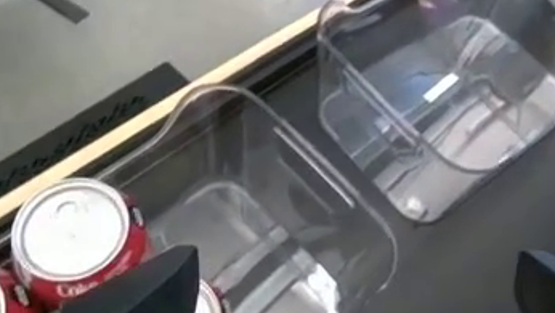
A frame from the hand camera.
If I'm looking through this camera, how far away is point column 263, row 161? Round it.
Answer:
15 in
From where this photo was taken, how far away is point column 2, row 249? Round it.
Answer:
15 in
In this photo, does point column 473, row 137 lie less than 38 in from the point the shot was taken from? Return a boolean.
Answer:
true
Determine the additional camera distance of point column 13, row 65 over point column 283, row 82. Round it.
Answer:
40 in
am i right that point column 443, row 79 is further from camera than point column 259, row 18
Return a boolean.
Answer:
false
